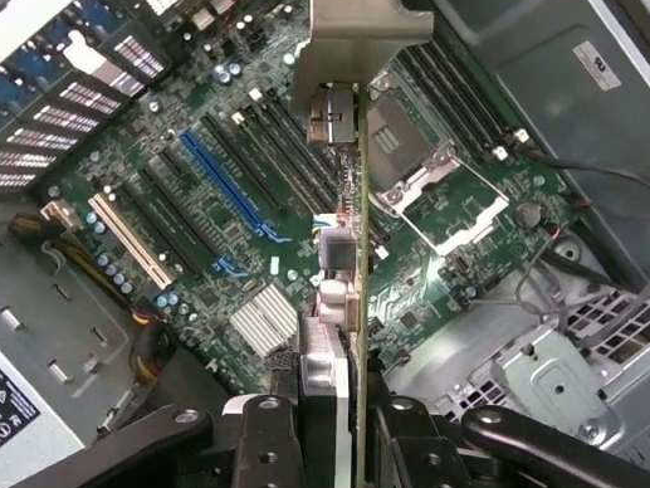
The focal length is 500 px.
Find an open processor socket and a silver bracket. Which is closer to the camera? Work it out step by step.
Open processor socket: pixel (428, 179), depth ≈ 36.9 cm
Silver bracket: pixel (363, 6), depth ≈ 9.7 cm
Depths: 9.7 < 36.9
Answer: silver bracket
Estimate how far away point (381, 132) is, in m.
0.376
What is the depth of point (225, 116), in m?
0.371
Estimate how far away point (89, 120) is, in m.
0.344
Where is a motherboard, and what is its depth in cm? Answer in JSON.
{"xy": [210, 113], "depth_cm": 37.0}
